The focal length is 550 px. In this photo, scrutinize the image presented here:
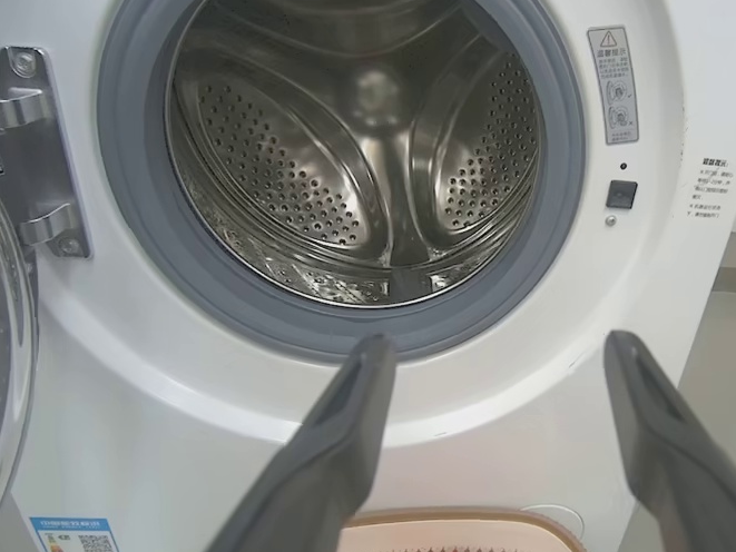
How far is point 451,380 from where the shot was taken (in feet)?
1.65

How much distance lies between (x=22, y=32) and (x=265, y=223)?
457 mm

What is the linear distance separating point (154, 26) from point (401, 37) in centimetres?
37.2

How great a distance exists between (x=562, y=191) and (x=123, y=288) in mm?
356

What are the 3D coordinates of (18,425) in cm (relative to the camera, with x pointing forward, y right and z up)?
(30.1, -16.7, -7.4)

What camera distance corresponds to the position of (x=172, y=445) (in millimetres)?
521

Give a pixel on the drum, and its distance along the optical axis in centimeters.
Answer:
(365, 128), 78.6 centimeters

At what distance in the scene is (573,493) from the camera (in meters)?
0.54

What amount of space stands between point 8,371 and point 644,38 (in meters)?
0.43

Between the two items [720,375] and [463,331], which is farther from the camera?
[720,375]

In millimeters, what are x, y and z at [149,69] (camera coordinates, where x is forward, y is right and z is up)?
(405, -141, 137)

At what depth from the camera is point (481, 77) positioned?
2.244 feet

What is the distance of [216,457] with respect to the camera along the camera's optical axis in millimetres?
525

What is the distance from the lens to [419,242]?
85.5 cm

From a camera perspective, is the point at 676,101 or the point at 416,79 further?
the point at 416,79

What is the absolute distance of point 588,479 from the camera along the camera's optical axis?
0.53 metres

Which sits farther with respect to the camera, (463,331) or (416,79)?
(416,79)

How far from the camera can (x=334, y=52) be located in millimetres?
729
